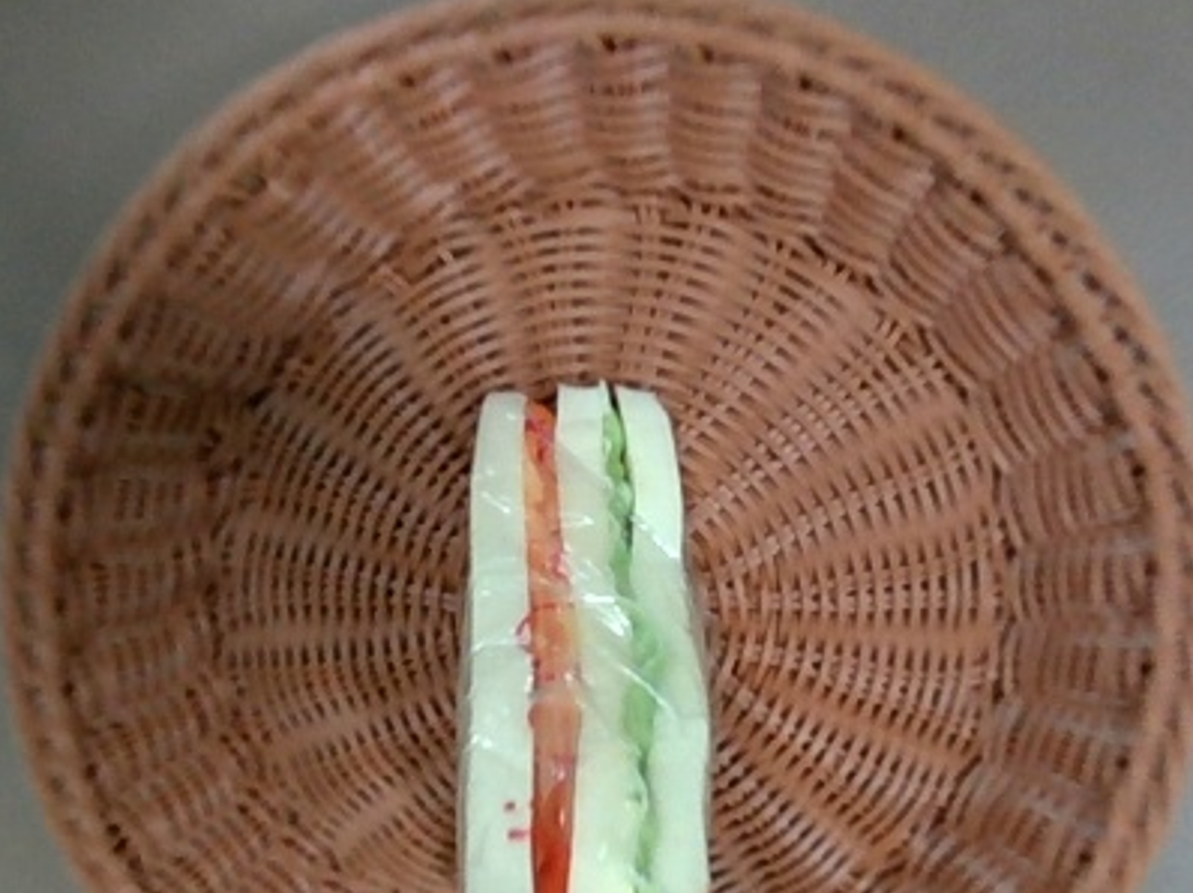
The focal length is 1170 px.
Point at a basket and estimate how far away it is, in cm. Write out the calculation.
Pixel: (984, 445)
Endpoints: (82, 874), (1130, 286)
Size in pixels = sqrt((1130 - 82)^2 + (874 - 286)^2) = 1202 px
Real size: about 28.8 cm
Depth = focal length * real size / size in pixels = 1170 * 28.8 / 1202 = 28.0 cm
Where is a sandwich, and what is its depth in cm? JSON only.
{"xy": [586, 693], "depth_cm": 23.2}
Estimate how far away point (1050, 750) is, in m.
0.294
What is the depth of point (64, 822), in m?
0.289
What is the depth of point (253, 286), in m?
0.297
